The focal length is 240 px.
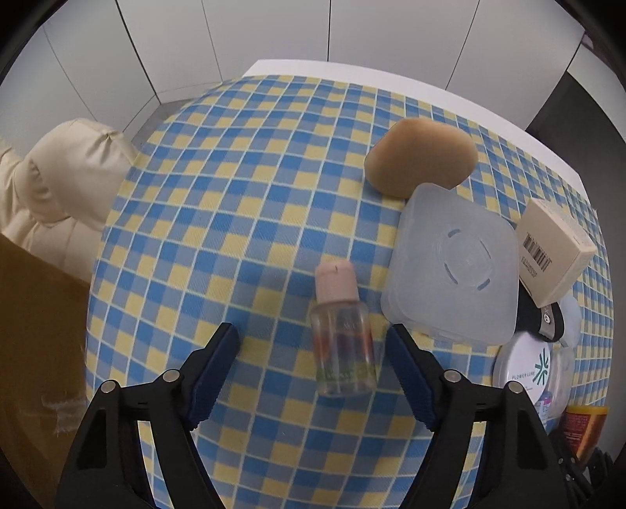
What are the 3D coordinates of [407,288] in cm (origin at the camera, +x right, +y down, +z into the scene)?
(4.9, 1.1, 11.5)

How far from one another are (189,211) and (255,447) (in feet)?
0.507

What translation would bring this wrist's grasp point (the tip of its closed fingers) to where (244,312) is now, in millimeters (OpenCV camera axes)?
(-37, -9, -3)

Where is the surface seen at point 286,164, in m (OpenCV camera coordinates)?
(-0.018, -0.072, 0.160)

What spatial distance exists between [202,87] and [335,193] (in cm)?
120.9

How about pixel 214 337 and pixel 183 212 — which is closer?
pixel 214 337

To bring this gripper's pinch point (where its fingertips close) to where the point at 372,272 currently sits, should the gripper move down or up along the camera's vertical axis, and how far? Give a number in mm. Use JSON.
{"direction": "up", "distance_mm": 31}

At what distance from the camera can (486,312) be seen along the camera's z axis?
108 mm

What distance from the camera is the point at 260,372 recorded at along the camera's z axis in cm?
11.8

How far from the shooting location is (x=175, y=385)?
68 mm

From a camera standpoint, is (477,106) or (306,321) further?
(477,106)

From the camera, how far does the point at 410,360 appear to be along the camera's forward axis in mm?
86

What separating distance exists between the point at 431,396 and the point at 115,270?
0.199 meters

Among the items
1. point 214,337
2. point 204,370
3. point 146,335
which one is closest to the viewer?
point 204,370

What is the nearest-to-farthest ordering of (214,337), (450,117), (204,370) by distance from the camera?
(204,370) < (214,337) < (450,117)

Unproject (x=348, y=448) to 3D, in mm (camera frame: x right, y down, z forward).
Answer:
(21, 101, 104)

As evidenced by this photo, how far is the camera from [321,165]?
6.29 inches

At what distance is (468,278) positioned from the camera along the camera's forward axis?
113 mm

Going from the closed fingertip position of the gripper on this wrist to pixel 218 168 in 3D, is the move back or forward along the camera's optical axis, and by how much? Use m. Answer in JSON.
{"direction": "forward", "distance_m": 0.029}

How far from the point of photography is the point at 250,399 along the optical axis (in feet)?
0.370

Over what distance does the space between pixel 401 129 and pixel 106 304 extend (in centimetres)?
21.8

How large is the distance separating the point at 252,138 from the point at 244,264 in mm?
106

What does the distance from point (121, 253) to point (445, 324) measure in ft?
0.703

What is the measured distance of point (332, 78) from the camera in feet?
0.669

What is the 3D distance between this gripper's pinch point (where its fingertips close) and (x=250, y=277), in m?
0.045

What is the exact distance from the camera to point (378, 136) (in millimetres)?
171

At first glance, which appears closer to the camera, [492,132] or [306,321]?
[306,321]
